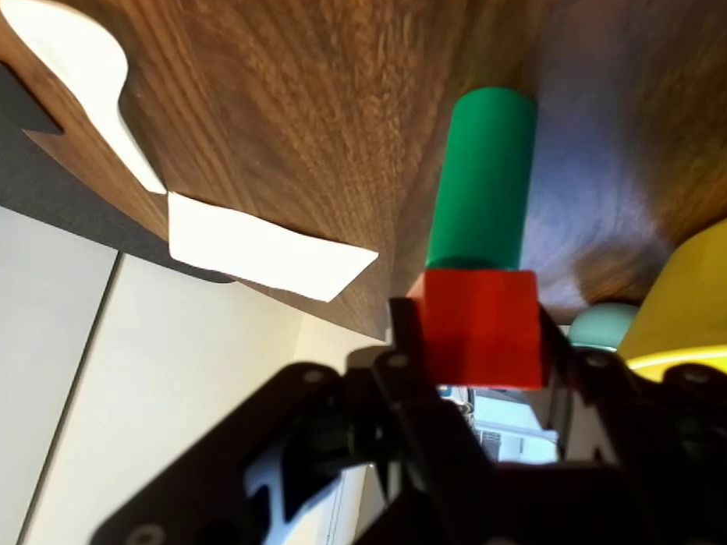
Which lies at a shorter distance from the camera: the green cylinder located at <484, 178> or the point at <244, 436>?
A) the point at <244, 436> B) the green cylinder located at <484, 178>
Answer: A
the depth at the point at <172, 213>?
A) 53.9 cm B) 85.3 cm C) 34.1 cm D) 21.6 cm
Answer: C
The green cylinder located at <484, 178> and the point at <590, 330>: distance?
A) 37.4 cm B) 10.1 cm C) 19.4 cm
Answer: C
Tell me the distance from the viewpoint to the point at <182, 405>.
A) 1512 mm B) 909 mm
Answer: A
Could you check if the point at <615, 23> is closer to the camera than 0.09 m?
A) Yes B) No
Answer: B
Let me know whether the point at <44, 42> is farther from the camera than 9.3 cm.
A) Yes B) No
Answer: A
